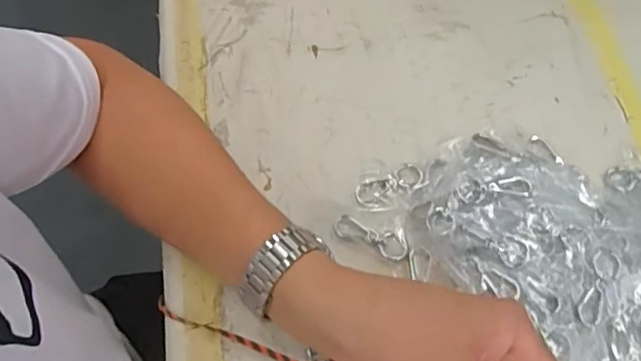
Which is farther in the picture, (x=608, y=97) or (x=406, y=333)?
(x=608, y=97)

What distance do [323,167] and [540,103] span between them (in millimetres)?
202

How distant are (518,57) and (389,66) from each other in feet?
0.394

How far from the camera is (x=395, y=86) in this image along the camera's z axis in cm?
48.2

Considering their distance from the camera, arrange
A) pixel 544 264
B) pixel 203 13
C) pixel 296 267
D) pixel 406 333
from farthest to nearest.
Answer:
pixel 203 13 → pixel 544 264 → pixel 296 267 → pixel 406 333

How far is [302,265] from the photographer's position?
32.6cm

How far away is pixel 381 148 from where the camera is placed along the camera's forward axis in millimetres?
456

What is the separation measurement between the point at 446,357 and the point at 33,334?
0.633ft

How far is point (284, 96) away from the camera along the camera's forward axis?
0.474 meters

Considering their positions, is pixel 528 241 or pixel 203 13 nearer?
pixel 528 241

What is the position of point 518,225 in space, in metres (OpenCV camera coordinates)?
(0.145, 0.032, 0.404)

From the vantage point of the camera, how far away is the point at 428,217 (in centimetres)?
42.0

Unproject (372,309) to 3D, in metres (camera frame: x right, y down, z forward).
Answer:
(0.028, 0.067, 0.299)

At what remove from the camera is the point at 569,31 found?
51.5 centimetres

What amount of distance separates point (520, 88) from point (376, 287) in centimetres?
26.5

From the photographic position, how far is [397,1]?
20.66 inches

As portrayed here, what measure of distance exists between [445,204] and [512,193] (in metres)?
0.051

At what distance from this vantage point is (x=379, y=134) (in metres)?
0.461

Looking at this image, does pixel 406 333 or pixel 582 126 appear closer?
pixel 406 333

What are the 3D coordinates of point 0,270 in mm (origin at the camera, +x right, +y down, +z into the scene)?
(-141, 39, 261)

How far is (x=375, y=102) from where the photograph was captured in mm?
475

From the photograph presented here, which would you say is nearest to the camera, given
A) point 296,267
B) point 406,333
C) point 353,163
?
point 406,333

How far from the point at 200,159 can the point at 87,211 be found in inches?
31.41
